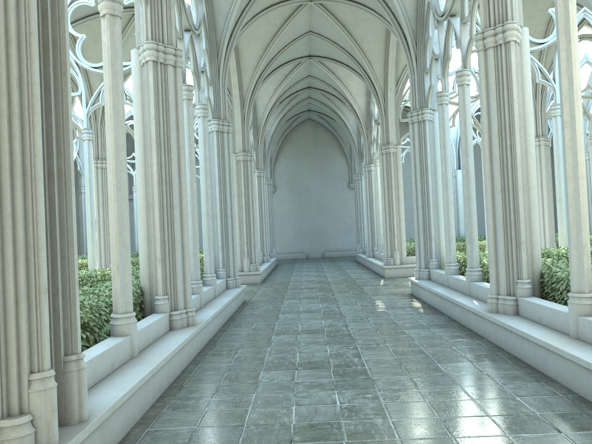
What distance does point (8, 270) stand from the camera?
9.50 ft

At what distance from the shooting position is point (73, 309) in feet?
11.1

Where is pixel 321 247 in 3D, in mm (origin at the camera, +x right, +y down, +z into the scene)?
(1404, 1437, 28633)

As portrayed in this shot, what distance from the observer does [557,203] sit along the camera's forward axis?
37.2 feet

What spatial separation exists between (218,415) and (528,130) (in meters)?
5.17

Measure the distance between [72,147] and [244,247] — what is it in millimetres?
12364

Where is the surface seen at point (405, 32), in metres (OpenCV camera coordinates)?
(2.38, -4.12, 11.16)

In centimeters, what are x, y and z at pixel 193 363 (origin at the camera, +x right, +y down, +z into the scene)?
(-125, 172, 623)

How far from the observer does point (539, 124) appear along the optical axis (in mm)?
15763

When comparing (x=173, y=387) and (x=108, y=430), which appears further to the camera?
(x=173, y=387)

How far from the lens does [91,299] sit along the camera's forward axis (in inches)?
222

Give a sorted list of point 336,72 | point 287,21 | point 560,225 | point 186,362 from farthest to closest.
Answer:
point 336,72, point 287,21, point 560,225, point 186,362

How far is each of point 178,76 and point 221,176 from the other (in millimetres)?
4482

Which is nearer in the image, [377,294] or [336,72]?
[377,294]

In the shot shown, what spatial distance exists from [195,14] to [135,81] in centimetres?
384

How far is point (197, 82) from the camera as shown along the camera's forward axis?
32.0ft

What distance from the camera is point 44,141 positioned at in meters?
3.32

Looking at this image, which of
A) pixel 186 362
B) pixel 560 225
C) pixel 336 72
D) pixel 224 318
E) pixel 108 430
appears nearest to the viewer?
pixel 108 430

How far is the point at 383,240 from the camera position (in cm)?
1891

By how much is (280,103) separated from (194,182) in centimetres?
1368

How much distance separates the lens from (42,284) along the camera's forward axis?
118 inches

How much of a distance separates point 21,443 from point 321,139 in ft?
87.7

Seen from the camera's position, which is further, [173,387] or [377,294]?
[377,294]
